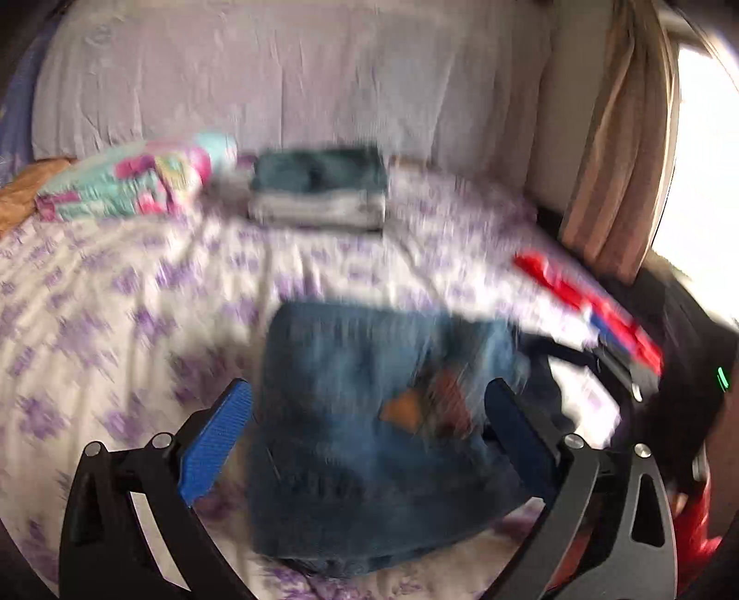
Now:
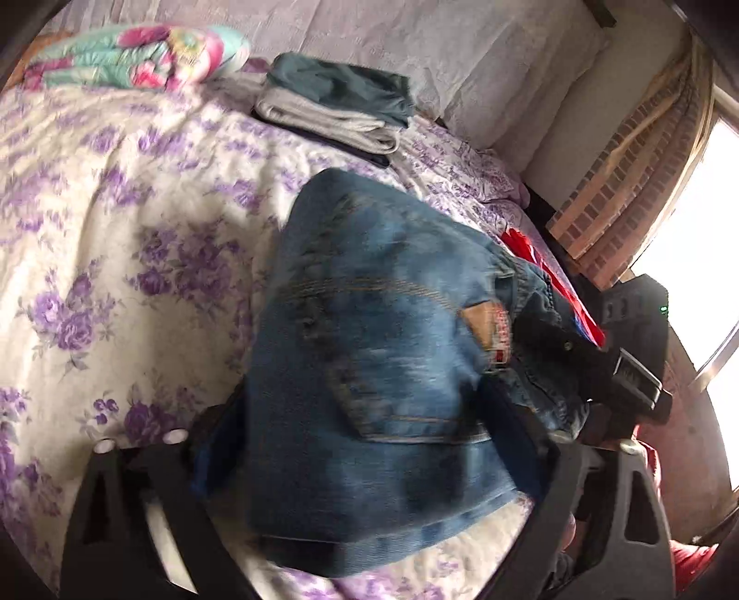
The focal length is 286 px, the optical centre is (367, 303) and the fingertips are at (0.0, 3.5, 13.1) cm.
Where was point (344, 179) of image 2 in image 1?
[291, 311]
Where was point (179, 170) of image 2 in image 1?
[193, 299]
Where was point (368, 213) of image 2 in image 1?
[305, 338]
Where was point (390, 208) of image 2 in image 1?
[322, 330]
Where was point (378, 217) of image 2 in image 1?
[312, 337]
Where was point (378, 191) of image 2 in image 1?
[317, 313]
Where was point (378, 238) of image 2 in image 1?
[310, 356]
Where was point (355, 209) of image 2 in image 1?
[294, 338]
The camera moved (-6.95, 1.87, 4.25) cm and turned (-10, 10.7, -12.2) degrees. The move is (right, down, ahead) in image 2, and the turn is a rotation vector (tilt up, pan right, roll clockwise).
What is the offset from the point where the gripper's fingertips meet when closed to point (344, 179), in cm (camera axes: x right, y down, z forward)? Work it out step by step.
Same point in image 1: (291, 311)
Lens distortion: small
Without the rotation = (291, 311) rotated by (10, -10.7, 12.2) degrees = (234, 236)
Parallax in x = 234 - 344 = -110 px
Pixels from centre = 234 - 367 = -133 px
Depth = (focal length × move right - pixels from centre × move ahead) / parallax = (286 × (-6.95) - (-133) × 4.25) / (-110) = (-1987.7 - (-565.25)) / (-110) = -1422.45 / (-110) = 12.9 cm
Right of the camera ≈ -1.1 cm
Down from the camera ≈ -6.0 cm
Offset = (right, down, depth) - fingertips = (-1.1, -6.0, 12.9) - (0.0, 3.5, 13.1) = (-1.1, -9.5, -0.2) cm
Between the fingers? no
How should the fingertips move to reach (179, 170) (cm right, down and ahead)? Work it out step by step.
Same point in image 1: (193, 299)
Lens distortion: too large to triangulate
Depth by eye ≈ 17.7 cm
Right of the camera ≈ -15.3 cm
Down from the camera ≈ -10.9 cm
Offset = (right, down, depth) - fingertips = (-15.3, -10.9, 17.7) - (0.0, 3.5, 13.1) = (-15.3, -14.4, 4.6) cm
Between the fingers? no
